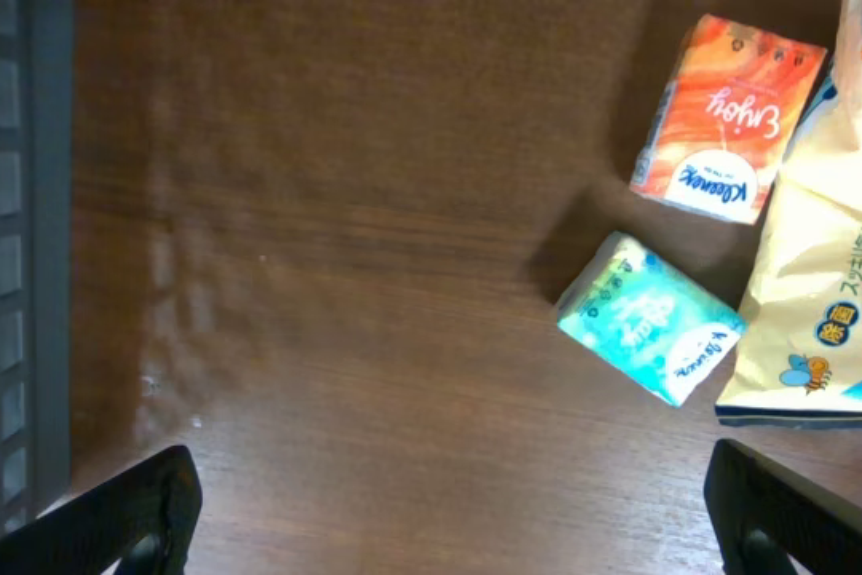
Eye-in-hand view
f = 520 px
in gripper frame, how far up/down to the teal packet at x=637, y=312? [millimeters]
42 millimeters down

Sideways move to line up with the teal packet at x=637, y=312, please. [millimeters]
83 millimeters right

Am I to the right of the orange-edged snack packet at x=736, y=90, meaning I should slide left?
no

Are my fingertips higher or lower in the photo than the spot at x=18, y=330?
lower

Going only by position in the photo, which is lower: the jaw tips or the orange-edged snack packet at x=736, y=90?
the jaw tips

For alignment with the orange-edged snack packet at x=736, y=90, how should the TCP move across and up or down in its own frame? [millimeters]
115 millimeters right and 53 millimeters up

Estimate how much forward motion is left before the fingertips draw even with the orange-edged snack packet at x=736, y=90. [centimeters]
approx. 15.5 centimeters

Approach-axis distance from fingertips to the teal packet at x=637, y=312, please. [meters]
approx. 0.138 meters

